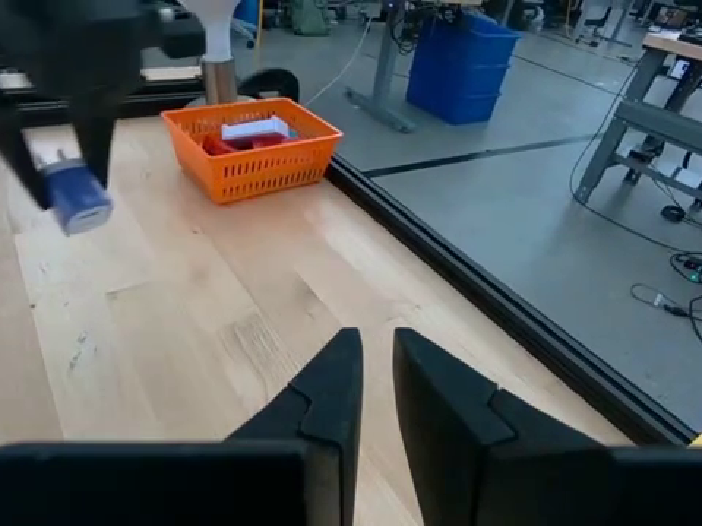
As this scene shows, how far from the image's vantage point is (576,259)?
83.58 inches

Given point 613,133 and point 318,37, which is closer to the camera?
point 613,133

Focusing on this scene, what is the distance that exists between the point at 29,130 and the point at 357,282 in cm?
41.5

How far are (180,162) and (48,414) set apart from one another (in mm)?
294

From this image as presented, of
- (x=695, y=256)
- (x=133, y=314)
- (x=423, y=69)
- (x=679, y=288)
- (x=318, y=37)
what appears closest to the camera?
(x=133, y=314)

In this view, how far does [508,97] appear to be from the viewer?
396.2 centimetres

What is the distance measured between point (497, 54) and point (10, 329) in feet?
10.665

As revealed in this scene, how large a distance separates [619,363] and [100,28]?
1817 millimetres

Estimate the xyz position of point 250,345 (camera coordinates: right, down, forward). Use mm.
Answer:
(-69, 56, 320)

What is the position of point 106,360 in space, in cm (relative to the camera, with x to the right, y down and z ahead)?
(-15.4, 6.1, 29.0)

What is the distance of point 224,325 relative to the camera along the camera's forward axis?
0.331 m

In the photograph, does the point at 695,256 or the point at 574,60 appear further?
the point at 574,60

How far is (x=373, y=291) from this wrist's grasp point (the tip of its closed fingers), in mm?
278

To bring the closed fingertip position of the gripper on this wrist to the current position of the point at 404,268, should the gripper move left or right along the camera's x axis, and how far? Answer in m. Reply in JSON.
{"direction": "right", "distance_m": 0.041}

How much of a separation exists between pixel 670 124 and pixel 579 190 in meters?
0.535

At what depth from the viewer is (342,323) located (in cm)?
35.2

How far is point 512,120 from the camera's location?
11.513 ft

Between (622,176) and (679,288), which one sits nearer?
(679,288)

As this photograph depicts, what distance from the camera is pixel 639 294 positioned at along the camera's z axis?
198.2 centimetres

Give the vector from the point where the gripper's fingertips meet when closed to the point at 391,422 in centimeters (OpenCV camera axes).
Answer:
(1.9, 7.9, 18.1)

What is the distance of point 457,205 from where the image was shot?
235.0 cm

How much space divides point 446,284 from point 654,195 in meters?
2.948

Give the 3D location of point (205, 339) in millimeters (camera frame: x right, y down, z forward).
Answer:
(-99, 52, 317)

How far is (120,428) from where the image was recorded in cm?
25.6

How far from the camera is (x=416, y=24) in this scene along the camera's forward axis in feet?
10.104

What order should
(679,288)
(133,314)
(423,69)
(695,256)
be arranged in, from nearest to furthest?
(133,314)
(679,288)
(695,256)
(423,69)

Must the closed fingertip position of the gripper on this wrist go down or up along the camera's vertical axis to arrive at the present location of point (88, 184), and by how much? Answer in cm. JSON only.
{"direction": "up", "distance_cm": 6.6}
